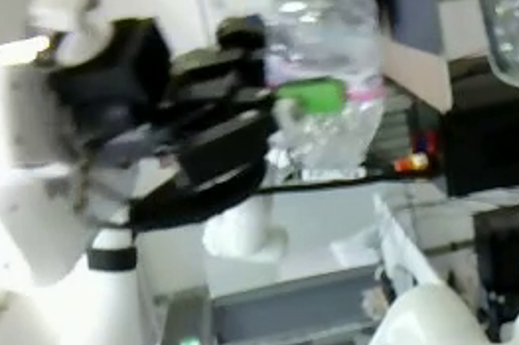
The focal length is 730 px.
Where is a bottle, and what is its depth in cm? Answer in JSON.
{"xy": [322, 68], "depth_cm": 39.8}
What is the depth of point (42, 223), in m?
0.455
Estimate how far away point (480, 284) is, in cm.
309.9
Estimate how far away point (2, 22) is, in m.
3.700
